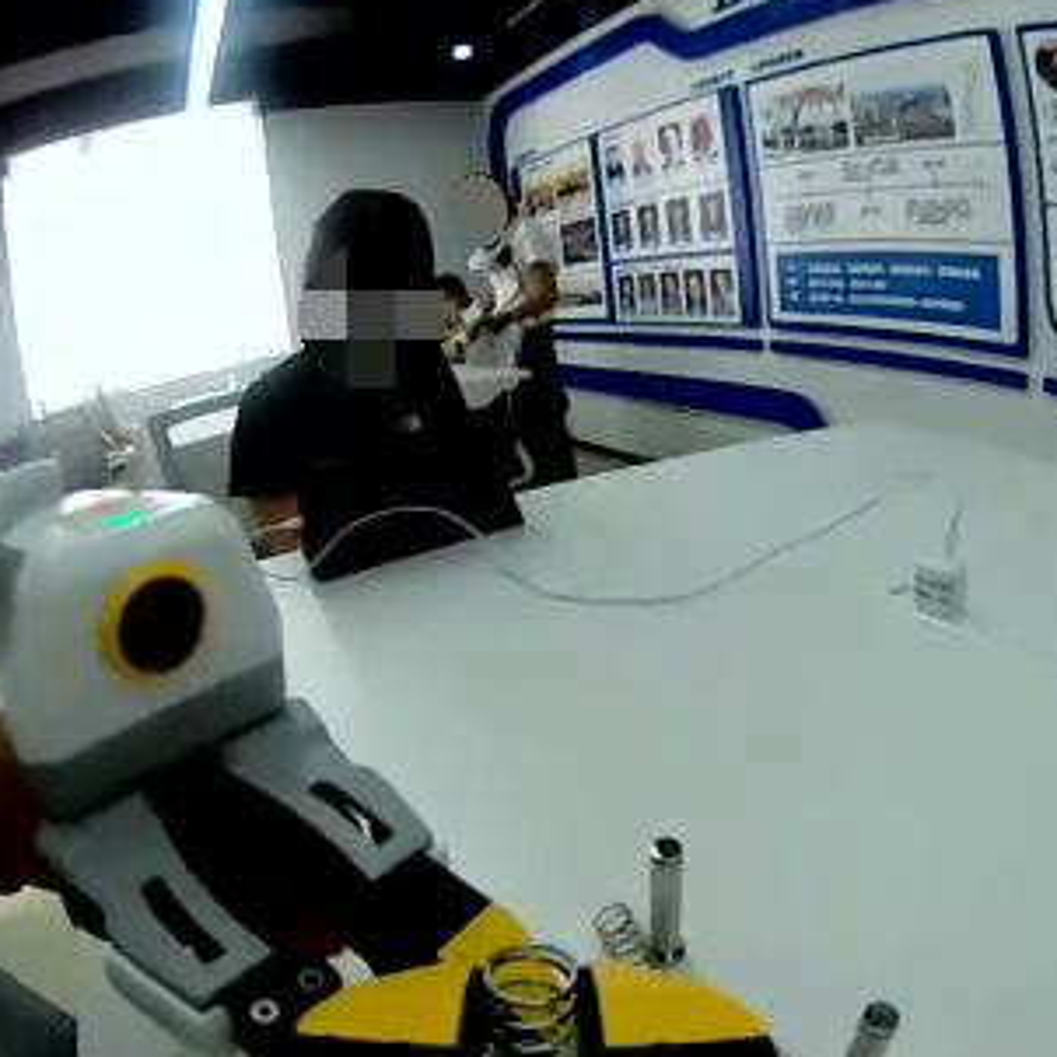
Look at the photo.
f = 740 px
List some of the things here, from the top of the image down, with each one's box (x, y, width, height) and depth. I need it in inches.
1. gray mesh chair: [144, 385, 101, 112], 53.7 in
2. metal pin: [648, 836, 38, 130], 9.8 in

